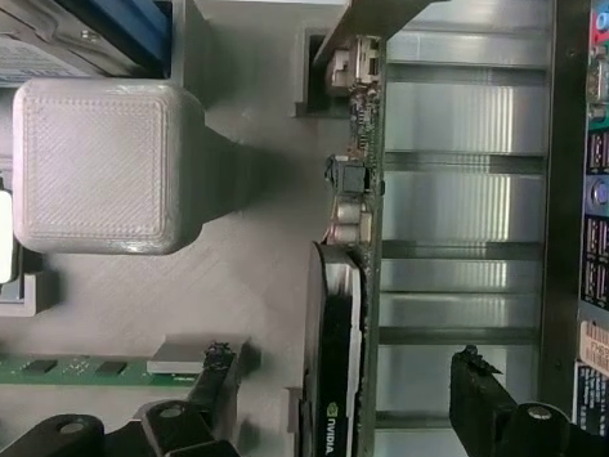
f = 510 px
Straight-line distance, the gray holder tray near (247, 277) to the spot at pixel (299, 8)? roughly 12.0 cm
Need depth of the gray holder tray near (247, 277) from the camera. roughly 22.6 cm
Calculate the distance from the spot at pixel (397, 245) to the gpu near (343, 316). roughly 9.3 cm
camera-to-spot at pixel (299, 8) minus camera-to-gpu near (343, 316)? roughly 7.0 cm
